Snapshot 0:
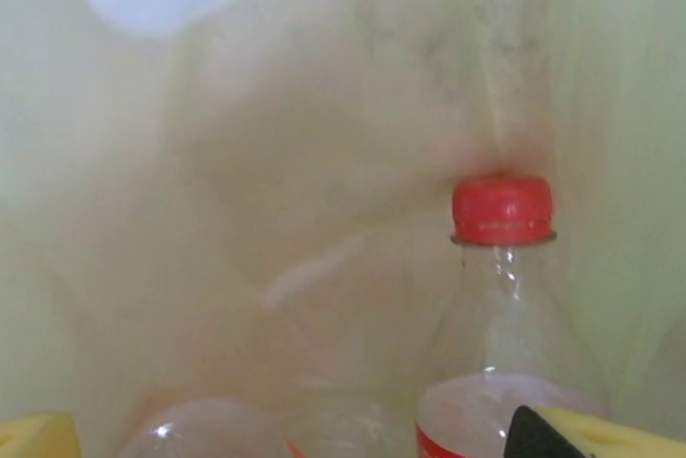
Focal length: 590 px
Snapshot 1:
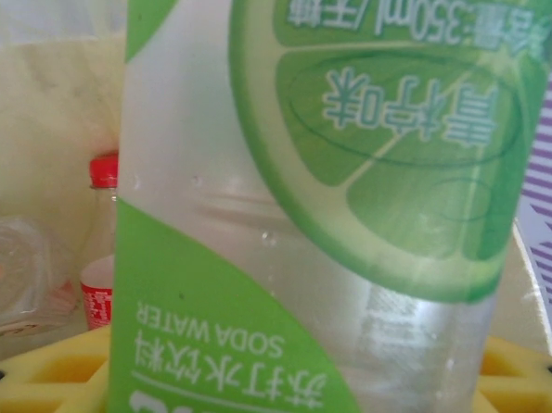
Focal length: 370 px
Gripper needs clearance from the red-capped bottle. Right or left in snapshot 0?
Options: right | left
left
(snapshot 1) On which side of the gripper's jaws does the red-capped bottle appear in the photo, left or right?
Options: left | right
left
